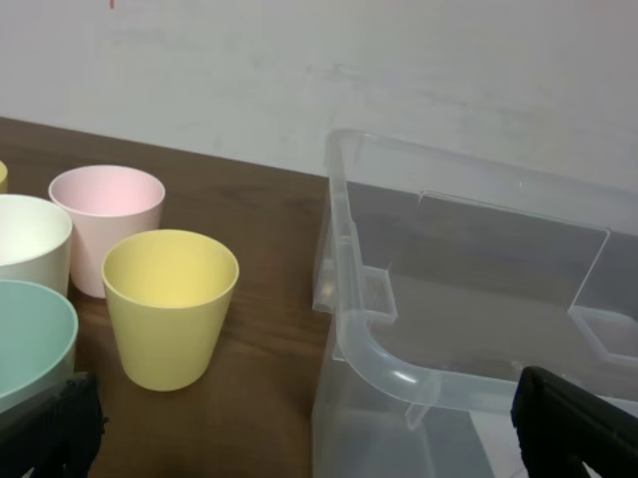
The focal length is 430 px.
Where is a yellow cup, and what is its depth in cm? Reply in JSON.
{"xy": [170, 271], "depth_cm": 29.3}
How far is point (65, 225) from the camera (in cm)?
26.9
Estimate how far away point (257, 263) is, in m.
0.416
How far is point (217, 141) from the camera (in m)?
0.593
